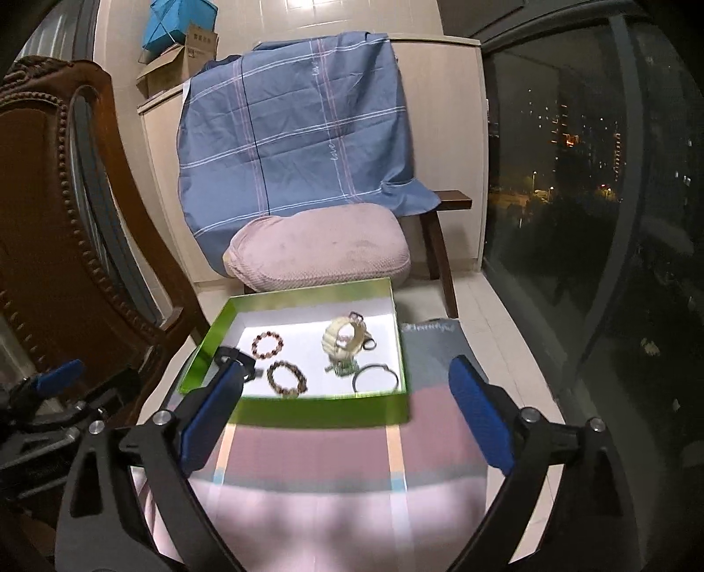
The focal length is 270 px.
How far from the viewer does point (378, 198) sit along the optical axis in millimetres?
942

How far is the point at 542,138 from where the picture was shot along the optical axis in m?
0.60

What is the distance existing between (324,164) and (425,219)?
43.5 centimetres

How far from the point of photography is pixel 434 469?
0.725 feet

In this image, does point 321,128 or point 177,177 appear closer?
point 321,128

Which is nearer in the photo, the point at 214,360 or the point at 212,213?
the point at 214,360

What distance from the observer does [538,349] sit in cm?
77.0

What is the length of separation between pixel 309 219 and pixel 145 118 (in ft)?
3.67

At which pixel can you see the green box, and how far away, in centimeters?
(326,412), 26.0 centimeters

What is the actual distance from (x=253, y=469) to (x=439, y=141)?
1144 millimetres

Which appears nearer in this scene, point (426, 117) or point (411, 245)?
point (426, 117)

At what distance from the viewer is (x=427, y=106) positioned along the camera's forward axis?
33.52 inches

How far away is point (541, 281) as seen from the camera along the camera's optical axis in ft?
2.50

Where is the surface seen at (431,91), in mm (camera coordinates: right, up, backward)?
(326, 754, -814)

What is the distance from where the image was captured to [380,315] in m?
0.44

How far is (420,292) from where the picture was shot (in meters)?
1.19

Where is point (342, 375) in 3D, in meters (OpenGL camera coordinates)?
(-0.007, -0.120, -0.351)

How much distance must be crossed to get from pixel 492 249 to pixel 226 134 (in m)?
1.26
